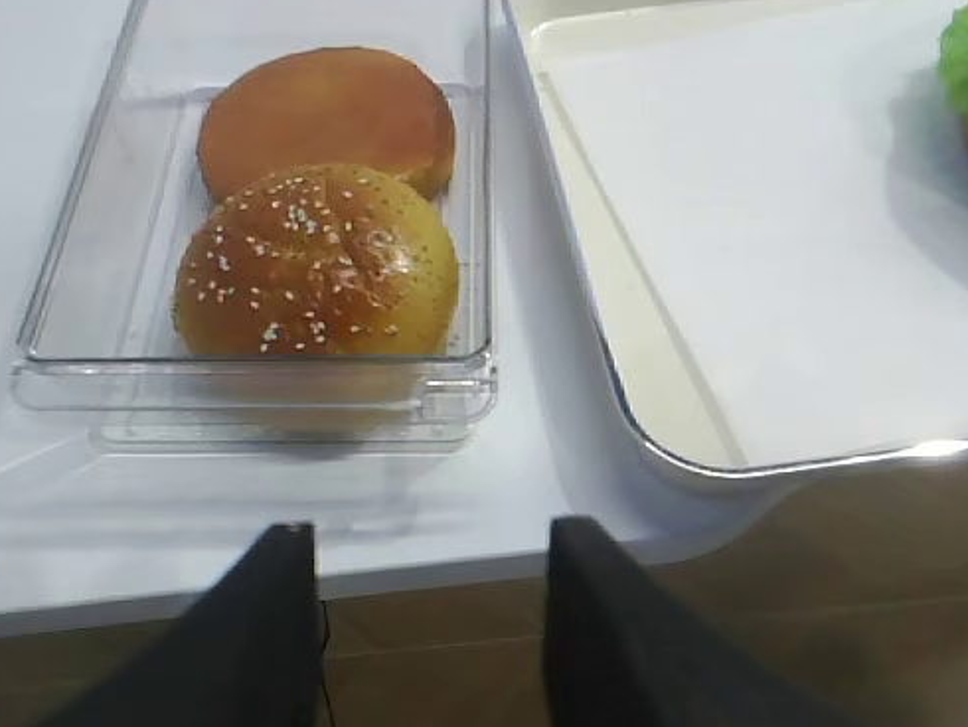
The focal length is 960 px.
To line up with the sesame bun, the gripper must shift left.
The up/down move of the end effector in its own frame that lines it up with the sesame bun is 0.3 centimeters up.
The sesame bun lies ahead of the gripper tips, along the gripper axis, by 18.4 centimeters.
